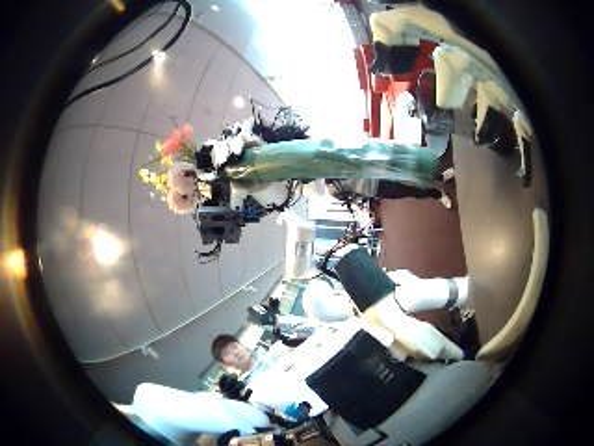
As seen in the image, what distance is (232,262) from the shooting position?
232.6 cm

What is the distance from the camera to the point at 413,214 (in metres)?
1.859

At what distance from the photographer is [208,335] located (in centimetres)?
167.5

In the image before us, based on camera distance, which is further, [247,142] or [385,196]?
[385,196]

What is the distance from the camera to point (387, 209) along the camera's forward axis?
3.392m

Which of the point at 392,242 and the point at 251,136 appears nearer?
the point at 251,136

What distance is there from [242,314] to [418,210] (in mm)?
3778

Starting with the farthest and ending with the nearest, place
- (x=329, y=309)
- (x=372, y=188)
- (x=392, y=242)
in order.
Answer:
1. (x=392, y=242)
2. (x=372, y=188)
3. (x=329, y=309)

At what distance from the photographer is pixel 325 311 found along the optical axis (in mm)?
355

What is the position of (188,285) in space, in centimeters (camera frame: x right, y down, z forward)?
(-138.5, 87.0, 147.8)

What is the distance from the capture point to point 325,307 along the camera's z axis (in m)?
0.360

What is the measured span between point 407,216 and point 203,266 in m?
3.425

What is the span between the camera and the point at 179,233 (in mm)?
1383

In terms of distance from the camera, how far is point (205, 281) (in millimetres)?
1747

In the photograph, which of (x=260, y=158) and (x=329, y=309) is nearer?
(x=260, y=158)

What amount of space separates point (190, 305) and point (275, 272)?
259.6cm

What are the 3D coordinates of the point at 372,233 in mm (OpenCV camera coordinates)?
(2705, 467, 4398)

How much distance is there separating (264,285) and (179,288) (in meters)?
2.291

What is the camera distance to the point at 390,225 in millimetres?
3067

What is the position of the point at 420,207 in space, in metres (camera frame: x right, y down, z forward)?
(1.882, -0.182, 1.610)

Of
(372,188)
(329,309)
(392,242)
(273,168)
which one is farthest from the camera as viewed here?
(392,242)

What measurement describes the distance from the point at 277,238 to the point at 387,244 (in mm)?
3008

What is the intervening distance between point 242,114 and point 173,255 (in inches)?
99.06
